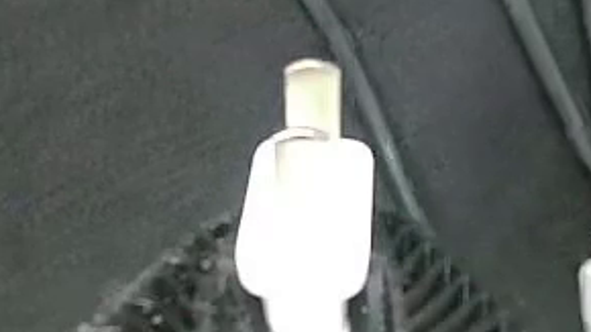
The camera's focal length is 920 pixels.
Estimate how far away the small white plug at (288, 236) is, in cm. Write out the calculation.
Physical span ~ 1.8 cm
Edge pixels: (240, 230), (371, 248)
Span in pixels = sqrt((371 - 240)**2 + (248 - 230)**2) = 132 px
Distance = focal length * physical span / span in pixels = 920 * 1.8 / 132 = 12.5 cm
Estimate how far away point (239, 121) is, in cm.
20.4
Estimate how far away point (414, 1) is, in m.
0.209
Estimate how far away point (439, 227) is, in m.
0.222
